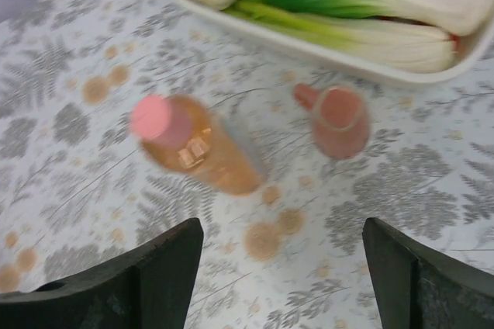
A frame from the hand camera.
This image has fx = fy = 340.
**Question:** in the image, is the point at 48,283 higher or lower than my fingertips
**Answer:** lower

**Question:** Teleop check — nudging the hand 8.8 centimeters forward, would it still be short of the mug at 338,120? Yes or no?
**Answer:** yes

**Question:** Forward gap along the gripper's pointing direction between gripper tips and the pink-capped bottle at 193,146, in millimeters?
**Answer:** roughly 95 millimeters

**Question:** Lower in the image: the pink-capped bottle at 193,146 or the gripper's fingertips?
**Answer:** the gripper's fingertips

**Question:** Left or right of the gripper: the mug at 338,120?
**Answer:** right

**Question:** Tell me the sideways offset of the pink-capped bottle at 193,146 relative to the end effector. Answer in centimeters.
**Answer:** 6.5 centimeters to the left

